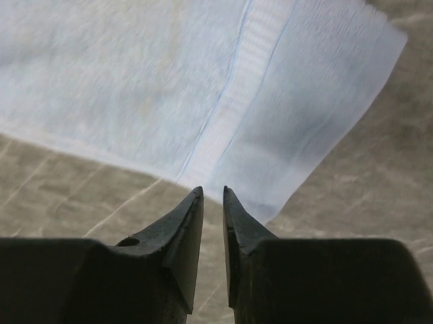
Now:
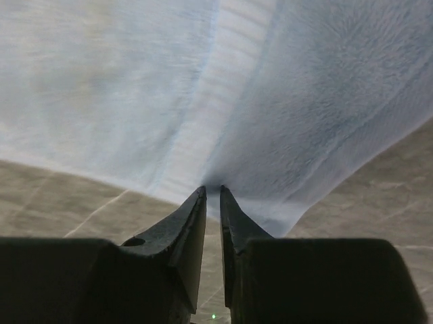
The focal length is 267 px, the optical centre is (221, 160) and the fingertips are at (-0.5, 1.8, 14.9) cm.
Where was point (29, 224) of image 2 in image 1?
[67, 215]
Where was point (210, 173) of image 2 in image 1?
[222, 165]
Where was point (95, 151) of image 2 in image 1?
[143, 146]
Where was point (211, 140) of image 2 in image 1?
[226, 139]
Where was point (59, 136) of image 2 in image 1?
[120, 134]
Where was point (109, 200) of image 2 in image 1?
[140, 191]
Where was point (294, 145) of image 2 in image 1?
[282, 145]
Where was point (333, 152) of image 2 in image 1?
[305, 149]
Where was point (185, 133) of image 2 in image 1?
[209, 134]
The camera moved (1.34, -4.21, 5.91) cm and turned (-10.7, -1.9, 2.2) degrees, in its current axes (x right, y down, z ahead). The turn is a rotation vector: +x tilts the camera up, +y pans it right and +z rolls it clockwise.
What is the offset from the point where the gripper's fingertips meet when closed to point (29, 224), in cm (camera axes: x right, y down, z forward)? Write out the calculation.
Same point in image 1: (67, 215)
Lens distortion: small
Without the rotation = (67, 215) rotated by (10.7, 1.9, -2.2) degrees = (83, 169)
Shift in y = 169 - 224 = -55 px
Pixels from centre = 169 - 160 = 9 px
Depth = (focal length * move down - pixels from centre * move ahead) / shift = (267 * (-4.21) - 9 * 5.91) / (-55) = (-1124.07 - 53.19) / (-55) = -1177.26 / (-55) = 21.4 cm
Right of the camera ~ -15.7 cm
Down from the camera ~ 5.2 cm
Offset = (right, down, depth) - fingertips = (-15.7, 5.2, 21.4) - (-0.5, 1.8, 14.9) = (-15.2, 3.4, 6.5) cm
Between the fingers? no
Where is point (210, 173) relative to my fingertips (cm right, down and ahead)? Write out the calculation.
Same point in image 1: (222, 165)
Lens distortion: small
Without the rotation = (222, 165) rotated by (10.7, 1.9, -2.2) degrees = (230, 114)
Shift in y = 114 - 173 = -59 px
Pixels from centre = 114 - 160 = -46 px
Depth = (focal length * move down - pixels from centre * move ahead) / shift = (267 * (-4.21) - (-46) * 5.91) / (-59) = (-1124.07 - (-271.86)) / (-59) = -852.21 / (-59) = 14.4 cm
Right of the camera = (x - centre x) * depth / focal length = (210 - 221) * 14.4 / 267 = -0.6 cm
Down from the camera = (y - centre y) * depth / focal length = (173 - 160) * 14.4 / 267 = 0.7 cm
Offset = (right, down, depth) - fingertips = (-0.6, 0.7, 14.4) - (-0.5, 1.8, 14.9) = (-0.1, -1.1, -0.5) cm
Between the fingers? maybe
